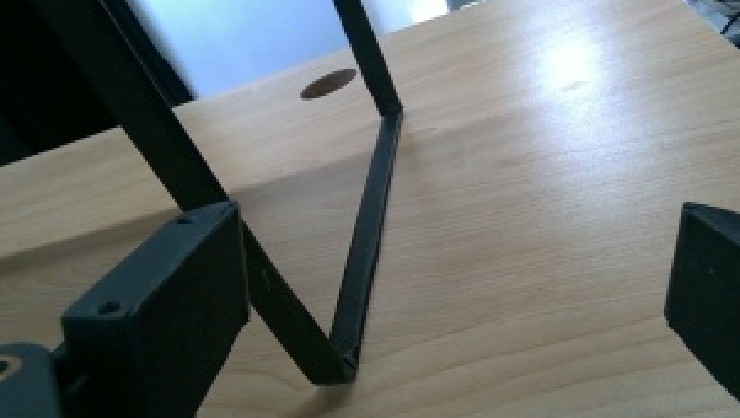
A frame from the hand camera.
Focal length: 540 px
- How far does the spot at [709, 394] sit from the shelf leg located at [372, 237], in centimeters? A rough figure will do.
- Estimated: 14 centimeters.
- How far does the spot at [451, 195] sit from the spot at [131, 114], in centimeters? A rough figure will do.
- Estimated: 15 centimeters.
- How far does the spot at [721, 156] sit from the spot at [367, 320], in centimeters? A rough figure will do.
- Estimated: 14 centimeters.
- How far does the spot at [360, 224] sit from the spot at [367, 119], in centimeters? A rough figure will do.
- Estimated: 12 centimeters.
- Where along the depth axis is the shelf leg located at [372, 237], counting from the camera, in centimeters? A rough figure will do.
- 23 centimeters from the camera.
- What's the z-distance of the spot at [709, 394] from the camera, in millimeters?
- I'd say 125 millimeters.
